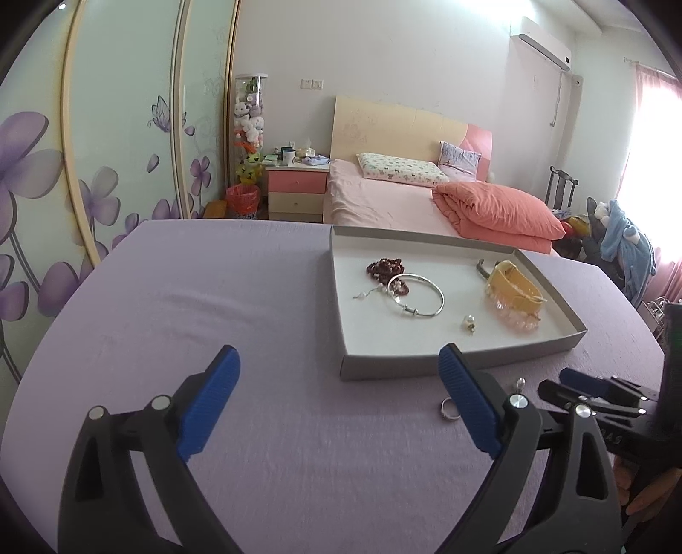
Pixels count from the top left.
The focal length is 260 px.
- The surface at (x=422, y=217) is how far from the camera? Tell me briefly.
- 129 centimeters, roughly.
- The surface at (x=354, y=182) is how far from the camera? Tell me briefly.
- 159 centimeters, roughly.
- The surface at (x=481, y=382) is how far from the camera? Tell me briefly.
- 8 centimeters, roughly.
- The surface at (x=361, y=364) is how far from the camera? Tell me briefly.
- 19 centimeters, roughly.
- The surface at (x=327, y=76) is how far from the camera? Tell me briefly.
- 162 centimeters, roughly.
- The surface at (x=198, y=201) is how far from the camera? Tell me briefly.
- 151 centimeters, roughly.
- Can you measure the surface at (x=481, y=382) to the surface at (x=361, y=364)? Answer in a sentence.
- It's about 12 centimeters.
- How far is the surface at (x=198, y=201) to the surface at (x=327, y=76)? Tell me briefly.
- ~138 centimeters
